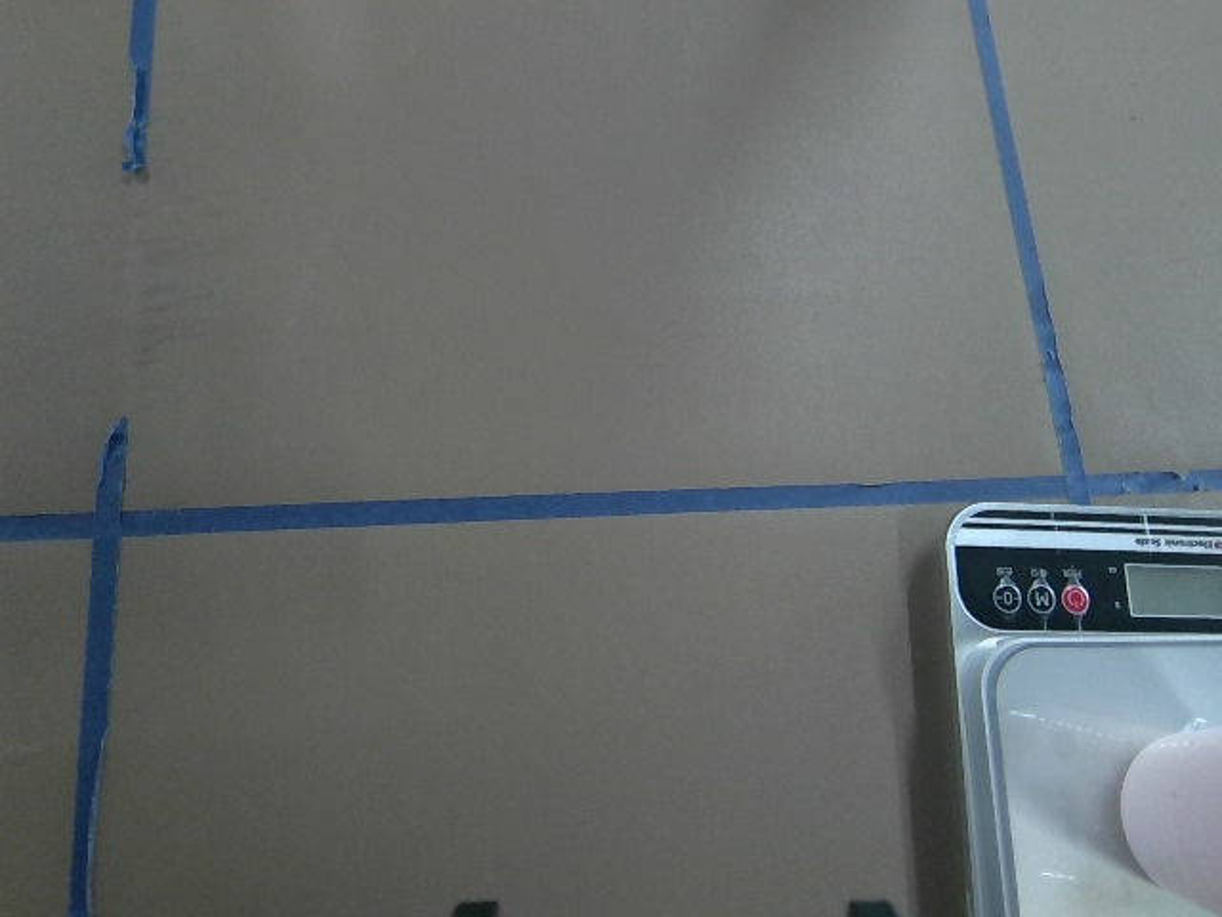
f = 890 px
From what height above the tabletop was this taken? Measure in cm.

about 35.5 centimeters

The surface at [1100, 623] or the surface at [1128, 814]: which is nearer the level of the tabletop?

the surface at [1100, 623]

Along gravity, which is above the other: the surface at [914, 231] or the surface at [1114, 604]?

the surface at [1114, 604]

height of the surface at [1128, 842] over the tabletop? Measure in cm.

about 4.2 centimeters

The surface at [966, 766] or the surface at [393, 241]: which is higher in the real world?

the surface at [966, 766]

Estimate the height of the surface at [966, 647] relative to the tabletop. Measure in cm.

about 2.0 centimeters

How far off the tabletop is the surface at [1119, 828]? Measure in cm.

about 3.7 centimeters

